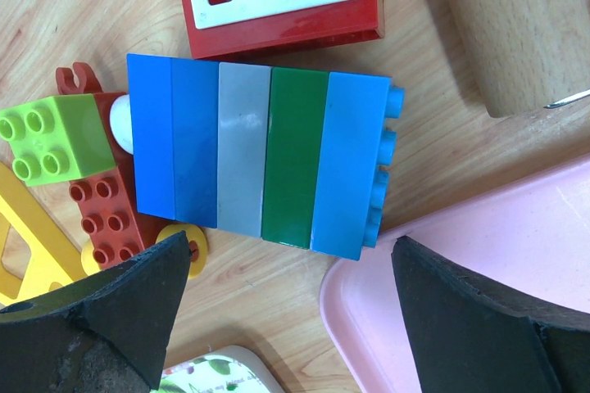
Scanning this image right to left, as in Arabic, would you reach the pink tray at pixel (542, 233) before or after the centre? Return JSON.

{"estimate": "before"}

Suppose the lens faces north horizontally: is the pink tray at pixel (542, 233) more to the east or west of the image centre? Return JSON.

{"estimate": "east"}

